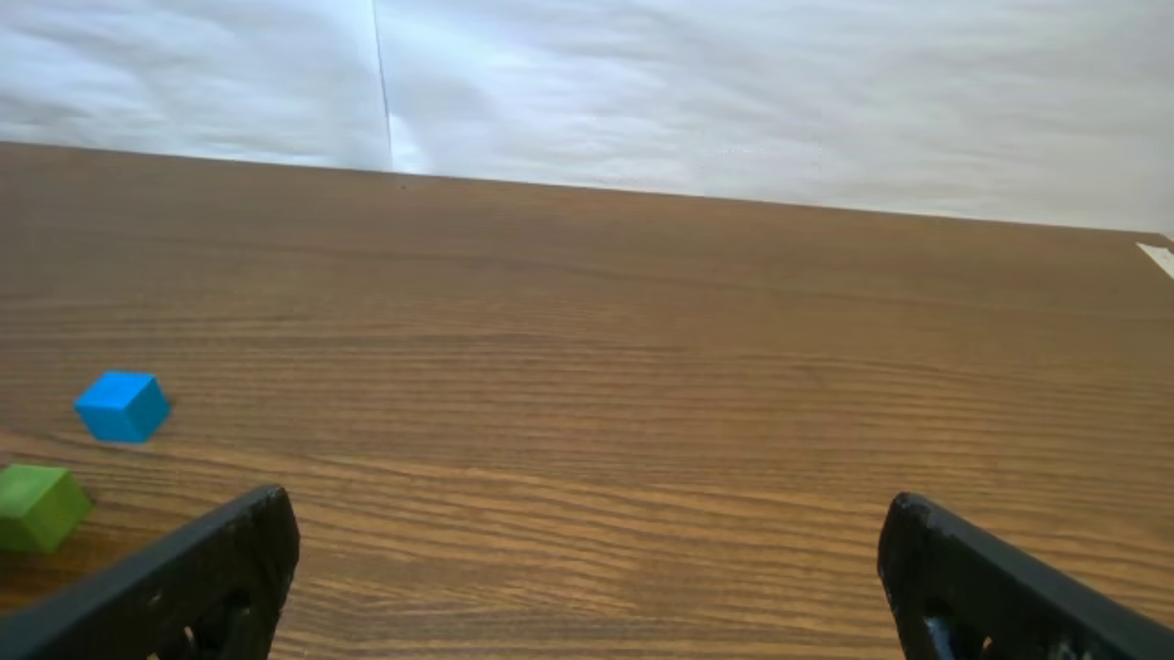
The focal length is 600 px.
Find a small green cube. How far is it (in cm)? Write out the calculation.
Position in the image: (43, 497)
Edge pixels: (45, 468), (45, 552)
Apparent span = 552 - 468 = 84 px
Actual span ≈ 3.7 cm
Depth = focal length * actual span / apparent span = 600 * 3.7 / 84 = 26.4 cm
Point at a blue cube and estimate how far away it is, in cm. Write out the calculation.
Position in the image: (123, 409)
Edge pixels: (98, 380), (151, 433)
Apparent span = sqrt((151 - 98)^2 + (433 - 380)^2) = 75 px
Actual span ≈ 3.9 cm
Depth = focal length * actual span / apparent span = 600 * 3.9 / 75 = 31.2 cm
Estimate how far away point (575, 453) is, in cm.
32.5
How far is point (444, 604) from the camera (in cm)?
25.3
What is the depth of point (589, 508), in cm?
29.6
